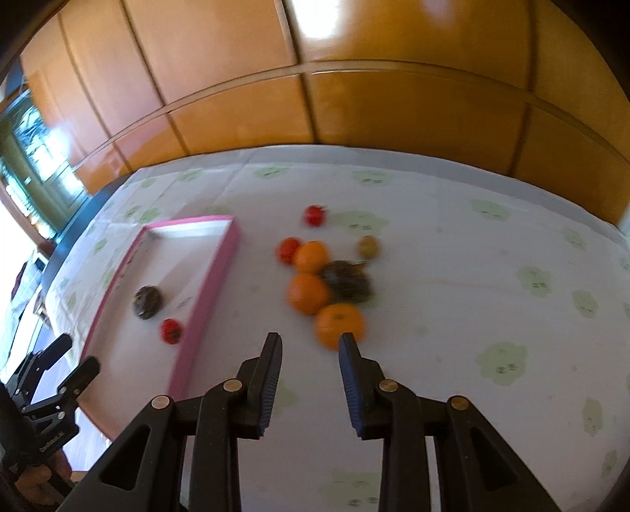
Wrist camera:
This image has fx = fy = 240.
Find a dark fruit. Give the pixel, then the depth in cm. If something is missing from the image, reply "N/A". (349, 282), 20.3 cm
